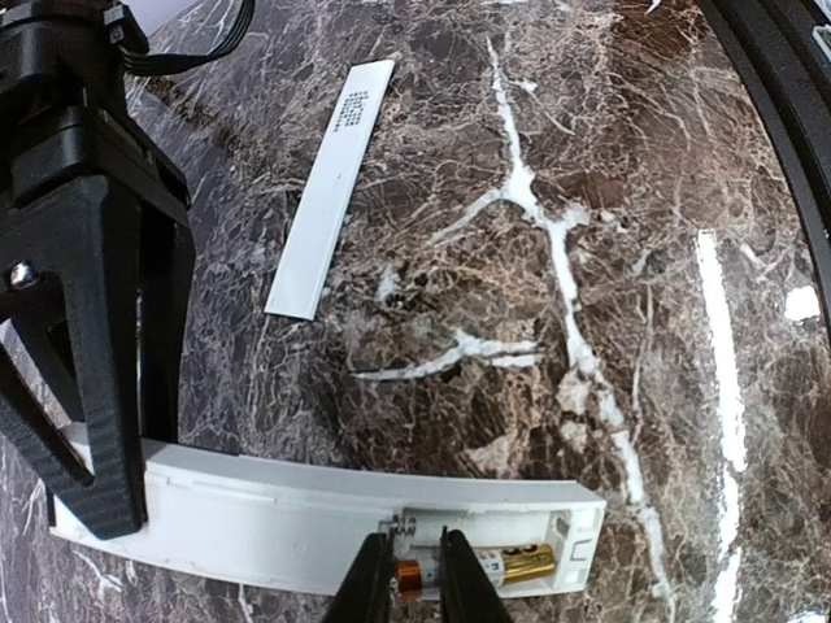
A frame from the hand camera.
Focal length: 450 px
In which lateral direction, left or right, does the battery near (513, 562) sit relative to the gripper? right
